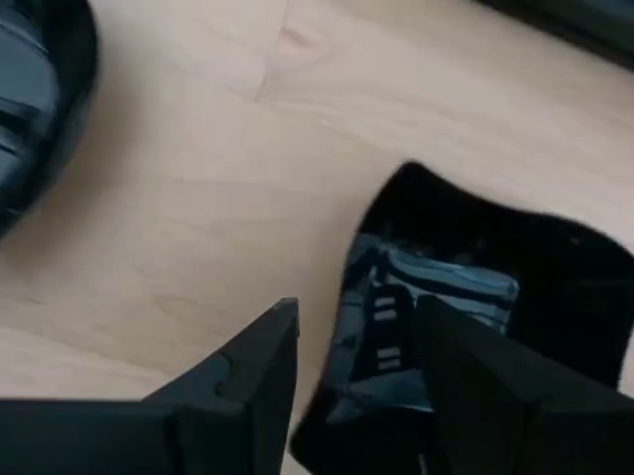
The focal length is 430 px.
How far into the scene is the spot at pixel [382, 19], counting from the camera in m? 0.151 m
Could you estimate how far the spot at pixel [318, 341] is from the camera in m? 0.144 m
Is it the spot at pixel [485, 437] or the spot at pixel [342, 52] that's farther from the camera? The spot at pixel [342, 52]
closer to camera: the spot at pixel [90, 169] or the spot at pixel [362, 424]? The spot at pixel [362, 424]
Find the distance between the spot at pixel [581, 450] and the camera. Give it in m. 0.049 m
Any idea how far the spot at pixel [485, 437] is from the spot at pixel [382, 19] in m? 0.137 m
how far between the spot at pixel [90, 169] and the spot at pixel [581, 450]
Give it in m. 0.143 m
